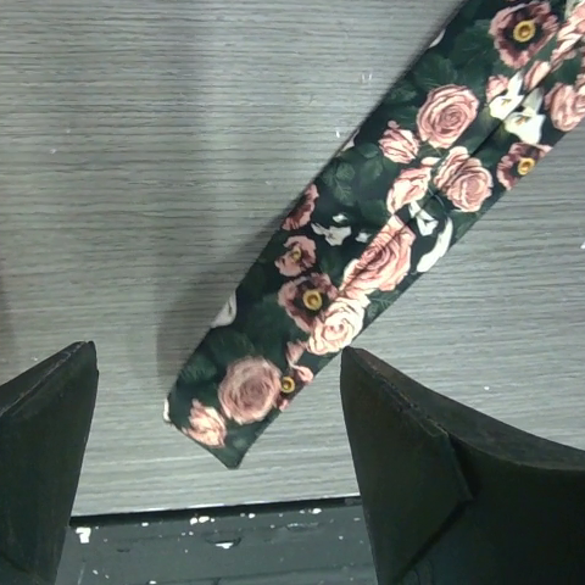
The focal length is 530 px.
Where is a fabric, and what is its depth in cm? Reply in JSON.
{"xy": [524, 61], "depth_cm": 19.3}
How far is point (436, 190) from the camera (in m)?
0.213
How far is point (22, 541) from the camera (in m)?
0.096
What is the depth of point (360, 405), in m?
0.128
